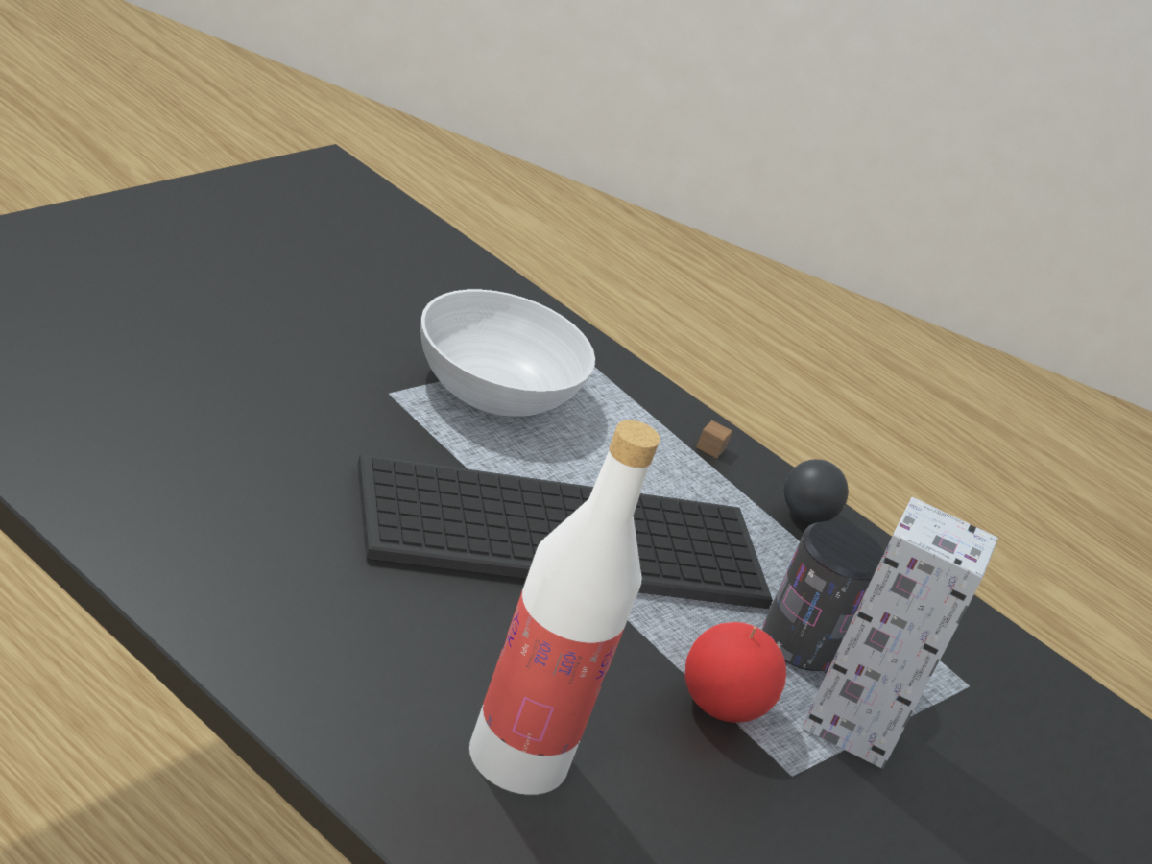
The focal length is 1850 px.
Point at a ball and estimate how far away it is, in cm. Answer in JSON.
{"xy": [816, 491], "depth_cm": 170.9}
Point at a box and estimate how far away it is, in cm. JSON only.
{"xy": [900, 632], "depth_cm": 142.2}
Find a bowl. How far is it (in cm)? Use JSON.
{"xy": [504, 351], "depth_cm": 181.8}
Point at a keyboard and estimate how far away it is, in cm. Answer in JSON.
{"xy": [530, 509], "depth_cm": 160.8}
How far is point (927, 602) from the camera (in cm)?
140.2
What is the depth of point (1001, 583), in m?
3.401
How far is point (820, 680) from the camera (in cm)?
155.5
